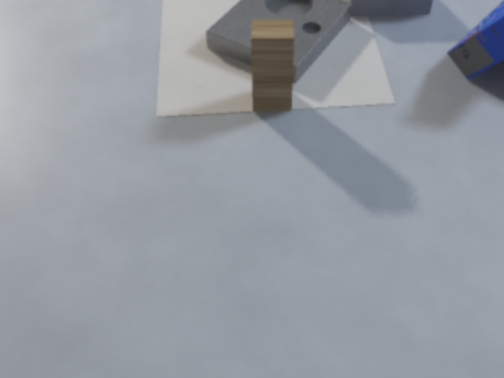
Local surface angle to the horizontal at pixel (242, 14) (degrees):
0
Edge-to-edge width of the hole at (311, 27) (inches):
0.7
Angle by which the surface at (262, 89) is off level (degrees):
90
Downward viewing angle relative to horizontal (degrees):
52
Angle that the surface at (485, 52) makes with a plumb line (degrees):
0
